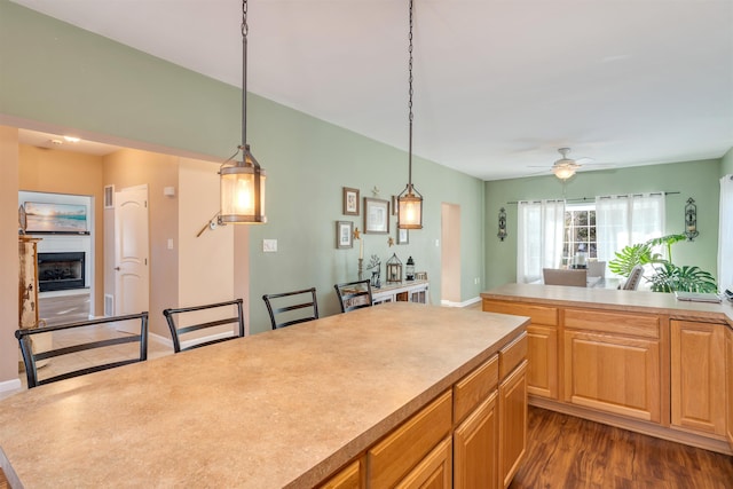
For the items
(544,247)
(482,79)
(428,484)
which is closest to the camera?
(428,484)

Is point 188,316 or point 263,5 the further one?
point 188,316

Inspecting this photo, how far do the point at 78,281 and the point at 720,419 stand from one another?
36.6 ft

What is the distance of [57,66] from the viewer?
2133mm

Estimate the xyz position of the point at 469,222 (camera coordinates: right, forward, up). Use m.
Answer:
(1.95, 7.13, 0.41)

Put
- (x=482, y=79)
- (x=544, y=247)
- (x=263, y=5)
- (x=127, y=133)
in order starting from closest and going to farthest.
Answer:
(x=263, y=5)
(x=127, y=133)
(x=482, y=79)
(x=544, y=247)

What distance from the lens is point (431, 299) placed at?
5695mm

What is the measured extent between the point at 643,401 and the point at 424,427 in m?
2.19

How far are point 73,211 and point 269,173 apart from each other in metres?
7.39

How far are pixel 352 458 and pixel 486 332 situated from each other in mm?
1046

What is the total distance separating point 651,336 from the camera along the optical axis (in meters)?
2.43

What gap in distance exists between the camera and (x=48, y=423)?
889mm

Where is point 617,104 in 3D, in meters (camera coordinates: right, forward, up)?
(2.25, 3.36, 1.25)

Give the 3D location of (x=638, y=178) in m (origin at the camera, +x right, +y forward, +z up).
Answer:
(4.43, 6.12, 1.08)

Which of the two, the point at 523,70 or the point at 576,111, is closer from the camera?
the point at 523,70

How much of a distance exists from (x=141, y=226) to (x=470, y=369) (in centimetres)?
468

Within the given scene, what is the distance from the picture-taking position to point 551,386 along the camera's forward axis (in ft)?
9.07

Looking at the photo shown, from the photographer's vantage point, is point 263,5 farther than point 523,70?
No

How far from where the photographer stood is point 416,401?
105cm

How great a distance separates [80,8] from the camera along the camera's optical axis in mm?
2021

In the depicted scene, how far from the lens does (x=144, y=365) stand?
1.30 metres

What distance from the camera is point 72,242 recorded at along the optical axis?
8.59 metres

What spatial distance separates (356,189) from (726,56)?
10.3ft
